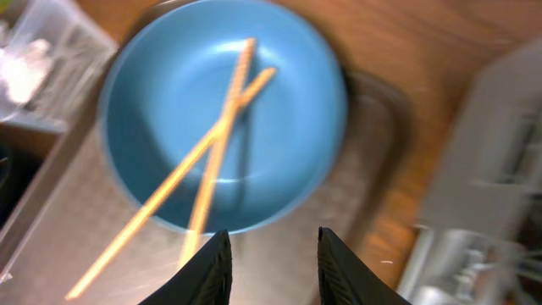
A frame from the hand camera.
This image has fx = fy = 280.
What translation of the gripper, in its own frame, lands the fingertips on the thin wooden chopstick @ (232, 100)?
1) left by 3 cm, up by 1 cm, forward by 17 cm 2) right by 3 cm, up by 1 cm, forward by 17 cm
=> 1
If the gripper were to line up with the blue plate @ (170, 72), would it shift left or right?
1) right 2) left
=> 2
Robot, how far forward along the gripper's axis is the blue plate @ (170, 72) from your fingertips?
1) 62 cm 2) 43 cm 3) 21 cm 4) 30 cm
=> 3
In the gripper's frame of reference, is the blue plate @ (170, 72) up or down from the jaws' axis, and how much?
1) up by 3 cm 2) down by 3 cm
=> 1
